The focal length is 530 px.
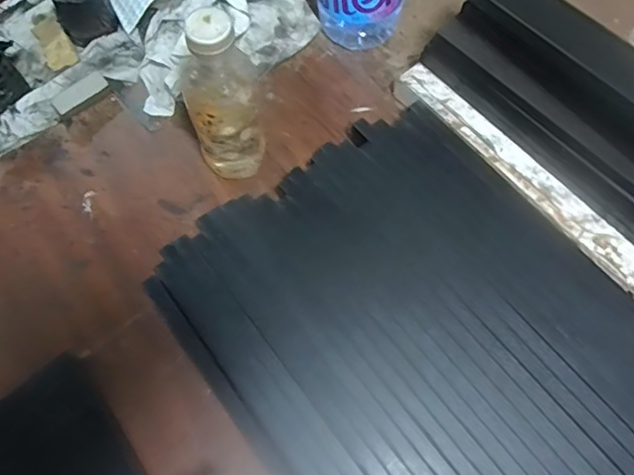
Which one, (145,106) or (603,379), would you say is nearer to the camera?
(603,379)

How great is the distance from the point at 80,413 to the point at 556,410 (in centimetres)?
43.6

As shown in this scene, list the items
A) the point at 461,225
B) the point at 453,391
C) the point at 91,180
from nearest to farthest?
the point at 453,391
the point at 461,225
the point at 91,180

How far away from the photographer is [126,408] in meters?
0.510

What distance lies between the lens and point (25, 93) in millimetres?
622

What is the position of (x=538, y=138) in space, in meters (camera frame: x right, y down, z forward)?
(0.224, -0.101, 0.548)

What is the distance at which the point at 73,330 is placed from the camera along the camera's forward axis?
0.540 m

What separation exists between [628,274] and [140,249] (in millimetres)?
495

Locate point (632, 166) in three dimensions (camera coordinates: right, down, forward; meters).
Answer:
(0.289, -0.065, 0.501)

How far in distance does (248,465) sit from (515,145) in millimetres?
420

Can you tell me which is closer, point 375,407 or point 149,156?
point 375,407

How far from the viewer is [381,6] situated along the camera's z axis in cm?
60.3

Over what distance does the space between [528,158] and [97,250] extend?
47.4 centimetres

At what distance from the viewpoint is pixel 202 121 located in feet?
1.583

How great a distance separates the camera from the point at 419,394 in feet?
1.590

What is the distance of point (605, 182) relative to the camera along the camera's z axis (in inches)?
20.61

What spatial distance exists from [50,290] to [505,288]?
473 mm

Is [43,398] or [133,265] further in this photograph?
[133,265]

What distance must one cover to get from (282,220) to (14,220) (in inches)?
12.34

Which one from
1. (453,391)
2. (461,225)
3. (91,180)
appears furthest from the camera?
(91,180)

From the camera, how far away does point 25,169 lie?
2.003ft

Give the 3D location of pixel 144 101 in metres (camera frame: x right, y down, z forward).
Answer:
(-0.213, -0.167, 0.638)

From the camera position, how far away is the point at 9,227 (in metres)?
0.580
